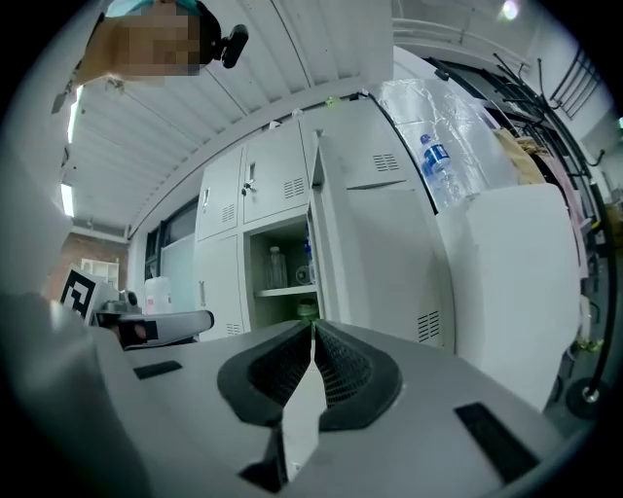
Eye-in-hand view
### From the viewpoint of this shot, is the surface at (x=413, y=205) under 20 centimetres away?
No

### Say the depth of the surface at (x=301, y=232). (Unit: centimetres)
Roughly 58.5 centimetres from the viewpoint.

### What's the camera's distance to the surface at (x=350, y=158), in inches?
15.3 inches, roughly.

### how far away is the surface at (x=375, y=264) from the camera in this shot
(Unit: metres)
0.290 metres from the camera.

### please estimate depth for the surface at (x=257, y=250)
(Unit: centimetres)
That's 54.1 centimetres.

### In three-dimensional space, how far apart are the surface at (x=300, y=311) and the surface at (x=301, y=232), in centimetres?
About 30.8 centimetres.

